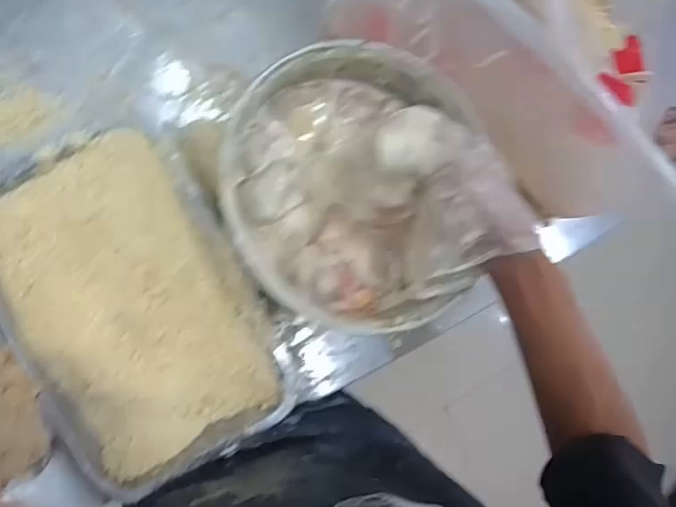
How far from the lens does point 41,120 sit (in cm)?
47.6

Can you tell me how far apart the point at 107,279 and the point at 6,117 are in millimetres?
200

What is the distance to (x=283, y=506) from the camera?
1.015ft

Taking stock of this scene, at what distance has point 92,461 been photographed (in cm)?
42.9

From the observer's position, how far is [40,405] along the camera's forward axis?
392mm

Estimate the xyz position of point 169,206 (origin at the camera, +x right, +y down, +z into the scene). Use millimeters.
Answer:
(-144, -42, 466)

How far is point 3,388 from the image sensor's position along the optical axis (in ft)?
1.21

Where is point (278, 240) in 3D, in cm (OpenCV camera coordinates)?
(-5.1, -1.2, 47.9)

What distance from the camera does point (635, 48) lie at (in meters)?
0.56

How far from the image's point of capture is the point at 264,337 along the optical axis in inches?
18.92

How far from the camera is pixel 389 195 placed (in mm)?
408

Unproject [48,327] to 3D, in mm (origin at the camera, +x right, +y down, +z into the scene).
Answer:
(-248, 61, 428)

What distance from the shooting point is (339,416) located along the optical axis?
47.0 centimetres
